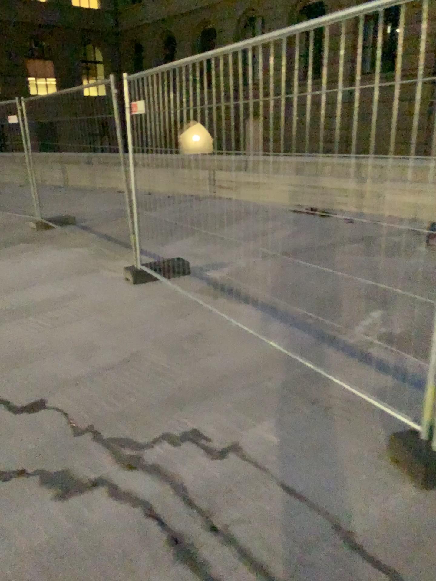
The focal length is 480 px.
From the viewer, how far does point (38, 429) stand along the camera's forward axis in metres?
2.55

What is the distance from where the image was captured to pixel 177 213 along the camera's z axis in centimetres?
399

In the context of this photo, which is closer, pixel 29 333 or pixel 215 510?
pixel 215 510

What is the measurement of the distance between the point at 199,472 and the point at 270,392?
0.78m

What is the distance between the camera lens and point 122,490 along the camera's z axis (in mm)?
2090

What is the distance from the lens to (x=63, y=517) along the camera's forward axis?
195cm

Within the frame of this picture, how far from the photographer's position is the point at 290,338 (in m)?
3.47

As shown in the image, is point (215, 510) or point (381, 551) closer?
point (381, 551)

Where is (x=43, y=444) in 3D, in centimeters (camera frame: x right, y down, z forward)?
(-88, 81, 242)

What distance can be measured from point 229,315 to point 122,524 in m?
2.21

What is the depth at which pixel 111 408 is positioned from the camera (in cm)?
271

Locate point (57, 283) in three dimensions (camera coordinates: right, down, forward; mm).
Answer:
(-1661, -4, 4953)

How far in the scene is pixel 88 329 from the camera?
380 centimetres

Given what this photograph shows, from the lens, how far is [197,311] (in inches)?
160

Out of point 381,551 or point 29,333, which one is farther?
point 29,333

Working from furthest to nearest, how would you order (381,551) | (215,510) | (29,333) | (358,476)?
(29,333) → (358,476) → (215,510) → (381,551)

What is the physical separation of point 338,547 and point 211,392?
1.24 m

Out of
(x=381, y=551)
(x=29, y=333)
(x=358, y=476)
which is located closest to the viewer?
(x=381, y=551)

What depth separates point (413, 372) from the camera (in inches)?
116

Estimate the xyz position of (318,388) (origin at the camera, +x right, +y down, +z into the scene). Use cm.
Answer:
(60, 62, 283)

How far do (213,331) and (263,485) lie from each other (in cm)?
169

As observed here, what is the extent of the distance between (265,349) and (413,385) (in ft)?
3.30

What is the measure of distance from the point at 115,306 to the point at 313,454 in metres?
2.47
